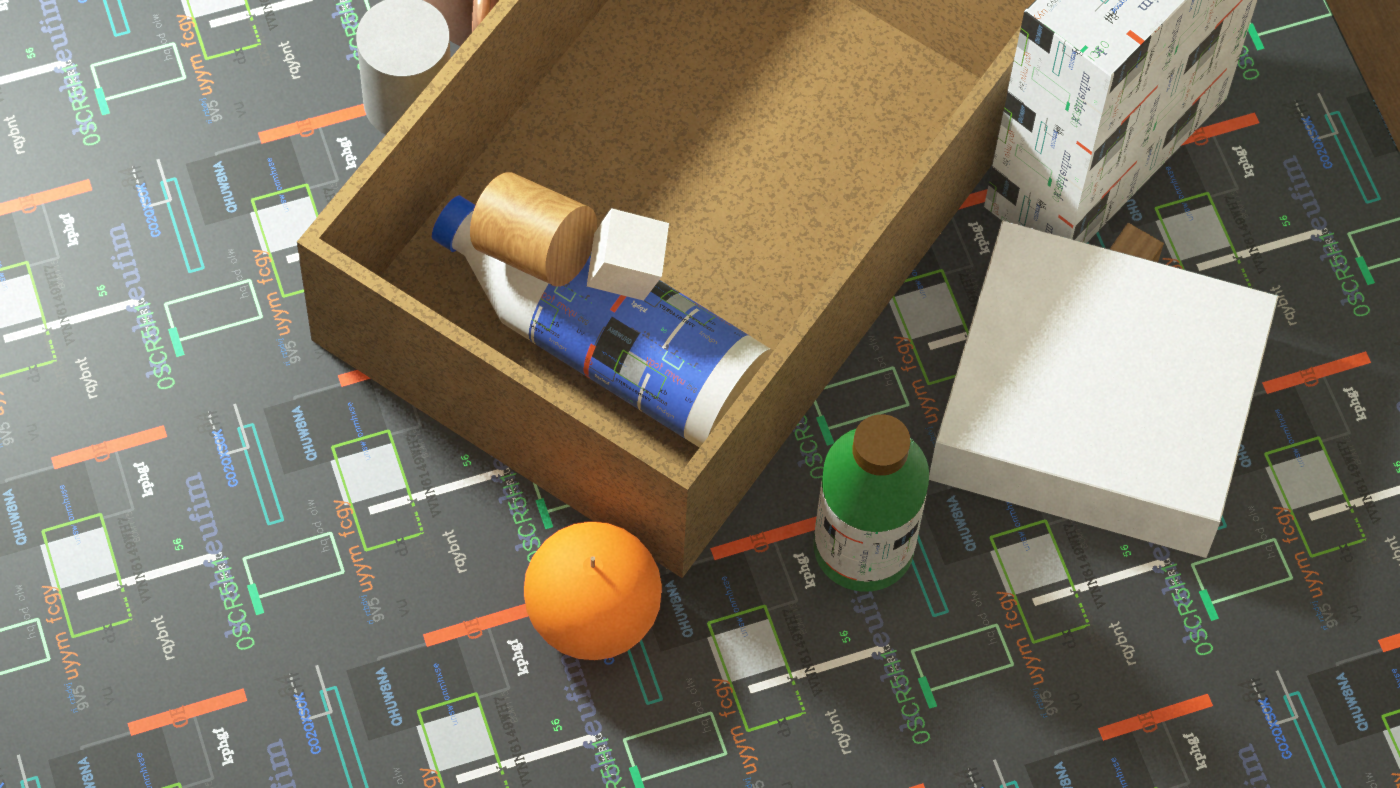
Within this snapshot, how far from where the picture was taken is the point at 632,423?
81.28 inches

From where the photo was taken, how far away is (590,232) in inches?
79.21

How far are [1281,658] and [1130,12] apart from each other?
37.3cm

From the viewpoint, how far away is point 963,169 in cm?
208.6

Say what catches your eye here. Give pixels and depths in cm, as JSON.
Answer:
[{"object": "cylinder", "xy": [533, 229], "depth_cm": 198.4}]

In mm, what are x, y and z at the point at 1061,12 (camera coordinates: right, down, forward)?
(194, -205, 1941)

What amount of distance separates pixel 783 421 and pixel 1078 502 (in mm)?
172

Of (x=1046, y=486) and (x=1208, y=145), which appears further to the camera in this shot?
(x=1208, y=145)

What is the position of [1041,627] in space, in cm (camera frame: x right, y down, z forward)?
(19.1, 13.1, 202.0)

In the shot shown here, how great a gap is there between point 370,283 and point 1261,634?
21.03 inches

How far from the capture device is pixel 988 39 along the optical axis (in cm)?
213.2

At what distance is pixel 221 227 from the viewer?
2.116 metres

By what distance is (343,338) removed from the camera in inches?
80.77

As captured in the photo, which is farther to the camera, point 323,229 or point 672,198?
point 672,198

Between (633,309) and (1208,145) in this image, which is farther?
(1208,145)

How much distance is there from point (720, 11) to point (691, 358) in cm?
27.8

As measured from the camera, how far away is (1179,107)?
209.3 cm

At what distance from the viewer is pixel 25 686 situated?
1.987 metres
